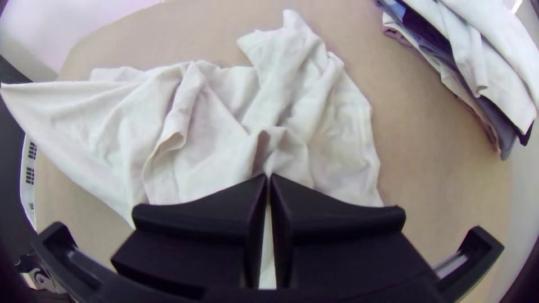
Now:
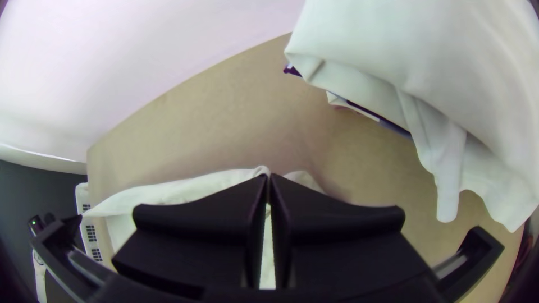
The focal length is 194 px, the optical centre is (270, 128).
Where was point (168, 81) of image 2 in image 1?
out of view
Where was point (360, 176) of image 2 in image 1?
[403, 80]
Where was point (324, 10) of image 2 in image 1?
out of view
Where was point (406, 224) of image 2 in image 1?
[439, 136]
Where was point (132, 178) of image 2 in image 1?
[129, 53]
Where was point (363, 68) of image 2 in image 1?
out of view
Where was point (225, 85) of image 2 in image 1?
out of view
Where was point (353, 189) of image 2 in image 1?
[399, 88]
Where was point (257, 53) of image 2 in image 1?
out of view
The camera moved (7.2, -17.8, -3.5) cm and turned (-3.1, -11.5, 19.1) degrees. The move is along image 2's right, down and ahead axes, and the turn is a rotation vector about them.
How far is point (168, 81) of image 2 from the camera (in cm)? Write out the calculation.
Same point in image 1: out of view, so can't triangulate
Depth by eye ≈ 34.0 cm
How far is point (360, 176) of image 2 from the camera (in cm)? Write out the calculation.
Same point in image 1: (403, 80)
Lens distortion: too large to triangulate
Depth by eye ≈ 18.9 cm
